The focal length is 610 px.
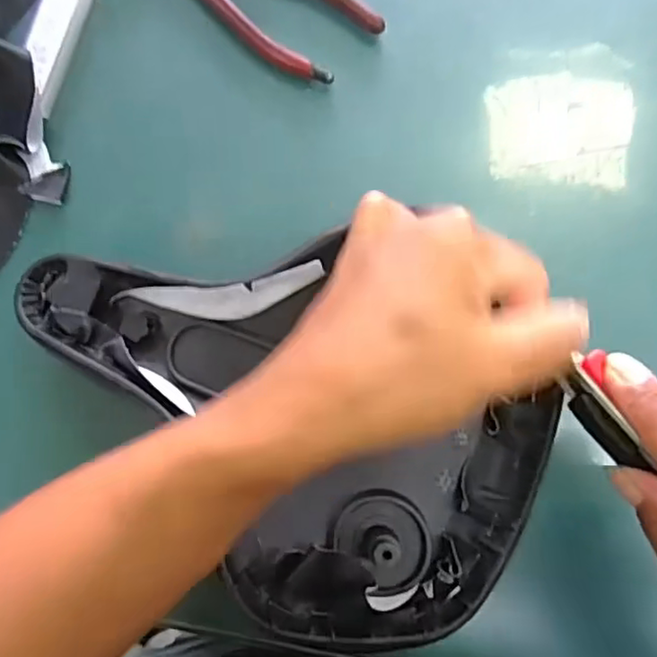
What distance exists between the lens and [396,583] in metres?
0.254

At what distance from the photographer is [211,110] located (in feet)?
1.117

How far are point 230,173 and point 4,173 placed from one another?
0.126 m

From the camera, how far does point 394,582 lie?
0.254 m

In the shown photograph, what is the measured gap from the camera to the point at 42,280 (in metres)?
0.287

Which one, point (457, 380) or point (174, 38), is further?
point (174, 38)

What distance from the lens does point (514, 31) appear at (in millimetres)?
359

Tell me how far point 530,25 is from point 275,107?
0.147 metres

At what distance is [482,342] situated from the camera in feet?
0.635

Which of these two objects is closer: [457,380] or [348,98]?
[457,380]

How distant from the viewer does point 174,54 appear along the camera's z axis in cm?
33.8

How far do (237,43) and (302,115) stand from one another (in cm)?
5.4

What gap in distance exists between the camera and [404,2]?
354 mm

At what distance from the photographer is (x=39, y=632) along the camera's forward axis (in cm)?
19.3

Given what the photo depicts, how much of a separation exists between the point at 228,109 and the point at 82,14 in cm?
10.1

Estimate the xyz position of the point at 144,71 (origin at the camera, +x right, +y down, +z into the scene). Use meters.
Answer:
(-0.106, -0.145, 0.336)

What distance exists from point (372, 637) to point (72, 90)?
1.043 ft

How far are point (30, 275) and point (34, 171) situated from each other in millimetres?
73

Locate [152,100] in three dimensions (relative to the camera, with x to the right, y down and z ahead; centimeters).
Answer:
(-10.2, -12.8, 33.6)

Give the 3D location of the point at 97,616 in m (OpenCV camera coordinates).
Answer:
(-0.082, 0.100, 0.201)
